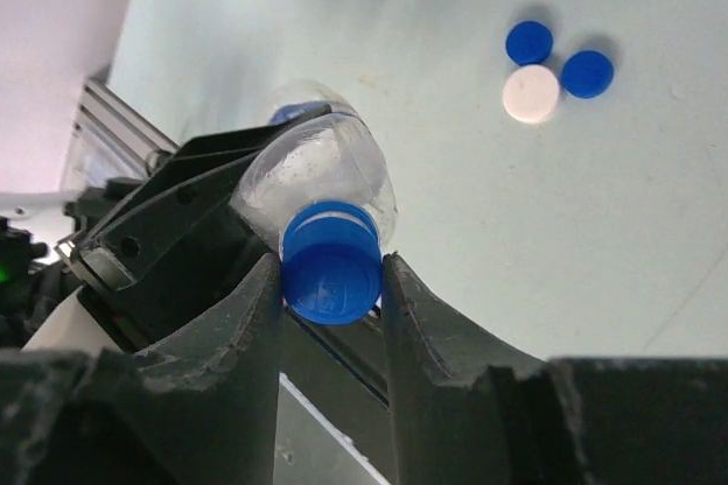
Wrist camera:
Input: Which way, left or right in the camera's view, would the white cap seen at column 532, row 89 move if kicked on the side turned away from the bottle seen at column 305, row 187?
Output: left
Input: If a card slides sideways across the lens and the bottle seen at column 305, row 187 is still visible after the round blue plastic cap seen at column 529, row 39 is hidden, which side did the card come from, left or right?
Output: right
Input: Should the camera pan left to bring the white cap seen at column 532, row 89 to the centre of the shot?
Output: no
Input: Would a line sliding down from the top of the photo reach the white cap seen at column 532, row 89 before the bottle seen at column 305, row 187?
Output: yes
